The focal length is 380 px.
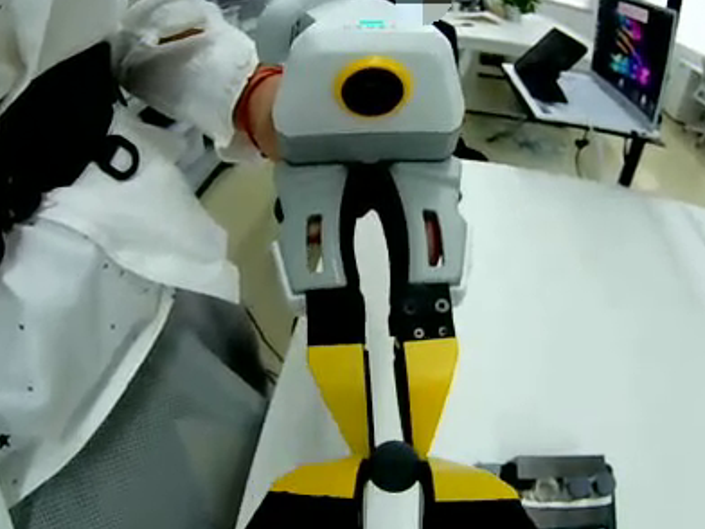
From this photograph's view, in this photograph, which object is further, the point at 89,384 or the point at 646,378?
the point at 646,378

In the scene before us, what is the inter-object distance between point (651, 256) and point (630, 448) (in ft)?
1.032

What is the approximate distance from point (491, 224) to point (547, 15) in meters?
4.173

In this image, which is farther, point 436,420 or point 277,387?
point 277,387

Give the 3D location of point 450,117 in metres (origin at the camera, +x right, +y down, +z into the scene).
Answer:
(0.039, -0.059, 0.142)

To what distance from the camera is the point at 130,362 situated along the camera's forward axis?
21.2cm

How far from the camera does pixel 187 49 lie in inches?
8.71

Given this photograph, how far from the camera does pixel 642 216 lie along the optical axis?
0.500 meters

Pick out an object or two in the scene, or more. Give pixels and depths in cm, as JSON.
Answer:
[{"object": "rubber stopper", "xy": [394, 468], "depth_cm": 11.2}, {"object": "vise", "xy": [565, 490], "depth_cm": 20.8}]

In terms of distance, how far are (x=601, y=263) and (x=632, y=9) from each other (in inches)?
21.32

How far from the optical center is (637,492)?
228mm

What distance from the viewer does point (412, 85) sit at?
0.128m

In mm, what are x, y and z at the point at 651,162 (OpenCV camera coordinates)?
(2207, -789, 2138)

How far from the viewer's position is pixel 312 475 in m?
0.086

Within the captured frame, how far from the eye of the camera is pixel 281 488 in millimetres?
78

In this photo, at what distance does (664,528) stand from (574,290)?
0.972 feet

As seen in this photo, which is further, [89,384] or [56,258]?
[89,384]

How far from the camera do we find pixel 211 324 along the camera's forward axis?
0.330 m
